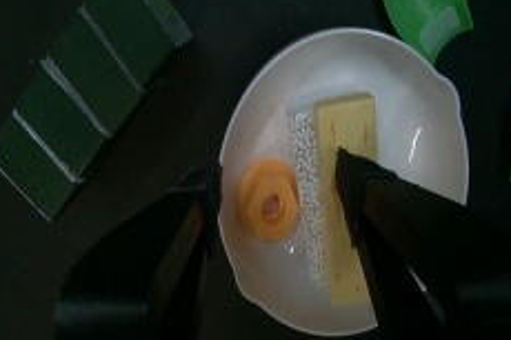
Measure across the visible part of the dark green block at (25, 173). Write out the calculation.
Real size: about 1.9 cm
Edges: (14, 185), (46, 154)
Apparent size = sqrt((46 - 14)^2 + (185 - 154)^2) = 45 px
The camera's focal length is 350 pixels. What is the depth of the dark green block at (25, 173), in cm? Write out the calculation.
Depth = focal length * real size / apparent size = 350 * 1.9 / 45 = 14.8 cm
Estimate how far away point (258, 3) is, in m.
0.186
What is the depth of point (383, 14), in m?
0.184
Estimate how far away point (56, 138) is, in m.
0.152
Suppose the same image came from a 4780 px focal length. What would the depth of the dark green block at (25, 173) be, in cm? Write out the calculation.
Depth = focal length * real size / apparent size = 4780 * 1.9 / 45 = 201.8 cm
